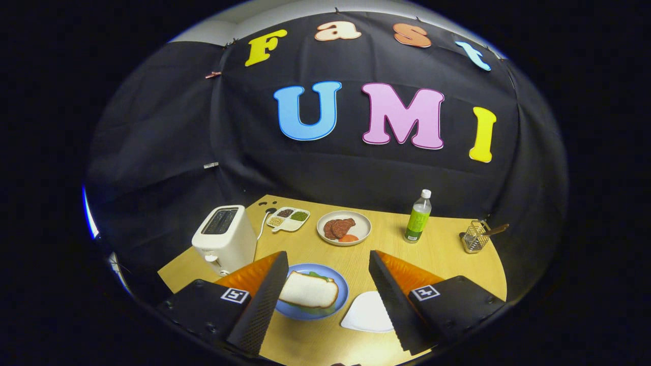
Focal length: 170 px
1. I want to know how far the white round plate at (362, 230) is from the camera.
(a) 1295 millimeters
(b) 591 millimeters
b
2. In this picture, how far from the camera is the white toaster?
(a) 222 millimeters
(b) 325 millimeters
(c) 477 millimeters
b
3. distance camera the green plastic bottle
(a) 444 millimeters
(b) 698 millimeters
a
